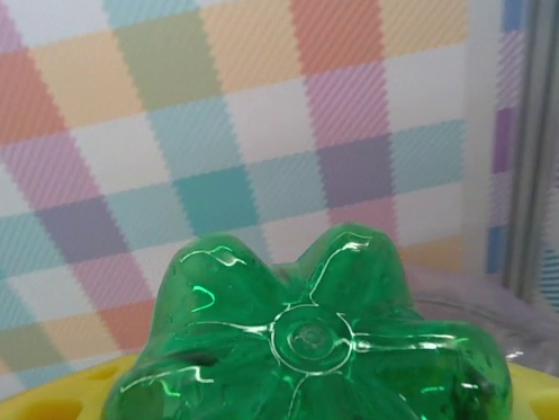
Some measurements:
Operator: Say whether the green plastic bottle at pixel (304, 367) is located less than 10 cm from the camera that shot this.
Robot: yes
Operator: Depth reading at pixel (452, 216) (centimetres)? Roughly is fine.
Robot: 59
Operator: Of pixel (520, 313) and pixel (289, 17), which has the smaller depth?
Robot: pixel (520, 313)
